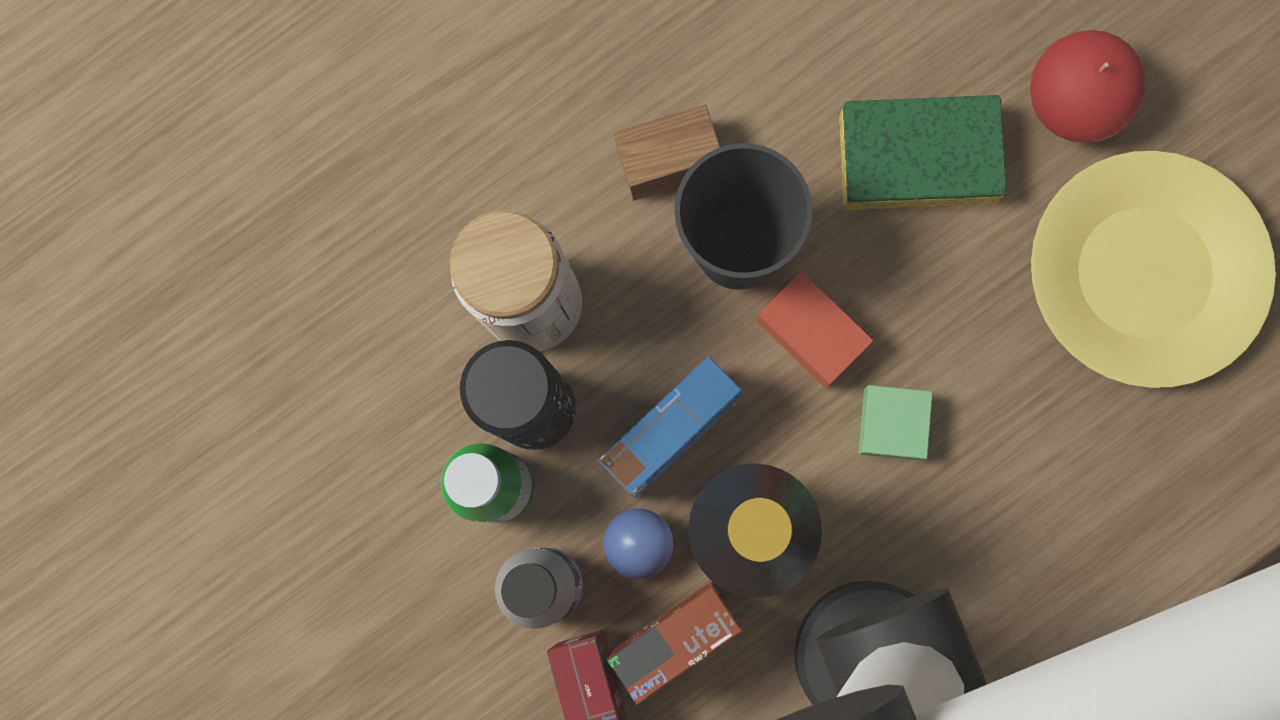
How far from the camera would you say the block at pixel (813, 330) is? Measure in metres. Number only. 0.878
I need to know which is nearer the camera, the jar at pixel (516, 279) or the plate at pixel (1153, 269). jar
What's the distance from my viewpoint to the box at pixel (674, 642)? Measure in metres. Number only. 0.797
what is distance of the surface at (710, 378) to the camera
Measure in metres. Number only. 0.842
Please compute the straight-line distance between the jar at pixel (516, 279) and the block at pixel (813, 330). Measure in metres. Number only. 0.203
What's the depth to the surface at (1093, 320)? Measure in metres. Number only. 0.896
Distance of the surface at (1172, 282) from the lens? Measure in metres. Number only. 0.899
